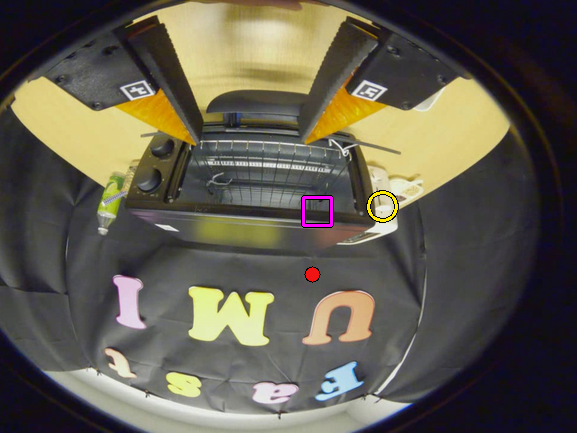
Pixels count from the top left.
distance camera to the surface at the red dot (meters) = 0.729
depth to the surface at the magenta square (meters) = 0.233
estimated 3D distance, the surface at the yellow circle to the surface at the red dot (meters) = 0.473
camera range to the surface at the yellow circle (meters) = 0.357
